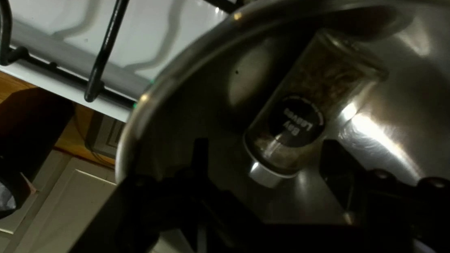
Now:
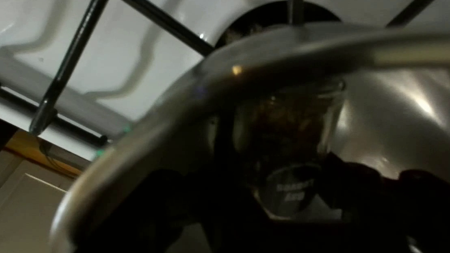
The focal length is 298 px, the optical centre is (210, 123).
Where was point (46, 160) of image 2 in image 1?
[91, 155]
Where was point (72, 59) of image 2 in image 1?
[114, 29]
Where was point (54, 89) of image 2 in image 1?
[102, 57]
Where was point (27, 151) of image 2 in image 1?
[74, 149]
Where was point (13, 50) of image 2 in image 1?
[63, 35]
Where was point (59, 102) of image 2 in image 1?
[104, 75]
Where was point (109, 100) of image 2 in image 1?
[146, 71]
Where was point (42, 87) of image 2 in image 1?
[90, 64]
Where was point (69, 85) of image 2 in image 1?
[111, 59]
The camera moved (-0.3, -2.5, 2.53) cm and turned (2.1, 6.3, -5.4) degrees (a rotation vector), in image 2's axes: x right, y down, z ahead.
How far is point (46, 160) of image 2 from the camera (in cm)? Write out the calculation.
In image 1: (91, 155)
Lens distortion: small
Corrected for the turn = (91, 155) rotated by (-2.1, -6.3, 5.4) degrees = (47, 154)
Disparity in y = 154 - 160 = -6 px, too small to triangulate
Depth by eye ≈ 158.6 cm
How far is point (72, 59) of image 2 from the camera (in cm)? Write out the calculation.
In image 1: (114, 29)
Lens distortion: small
Corrected for the turn = (114, 29) rotated by (-2.1, -6.3, 5.4) degrees = (87, 27)
Disparity in y = 27 - 59 = -32 px
Pixels from centre = 27 - 123 = -96 px
Depth = (focal length * move down - pixels from centre * move ahead) / disparity = (298 * (-2.5) - (-96) * 2.53) / (-32) = (-745 - (-242.88)) / (-32) = -502.12 / (-32) = 15.7 cm
